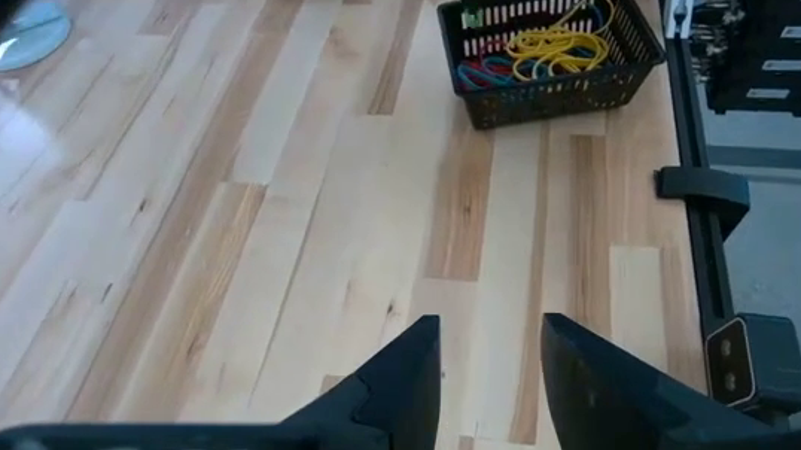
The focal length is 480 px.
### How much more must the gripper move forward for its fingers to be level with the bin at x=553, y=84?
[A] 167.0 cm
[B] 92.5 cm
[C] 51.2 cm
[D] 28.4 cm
D

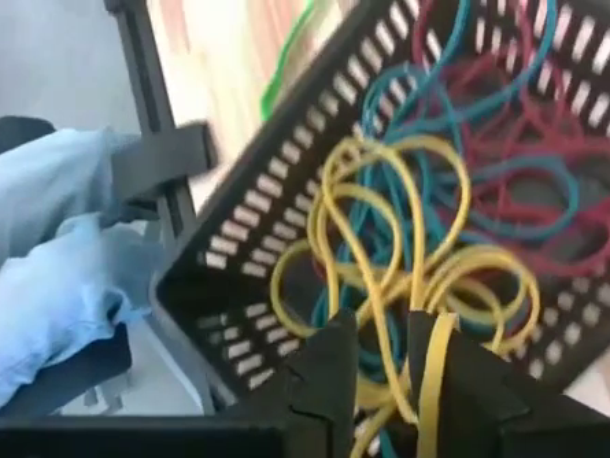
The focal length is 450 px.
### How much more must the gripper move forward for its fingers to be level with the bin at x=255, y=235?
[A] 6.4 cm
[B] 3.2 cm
A

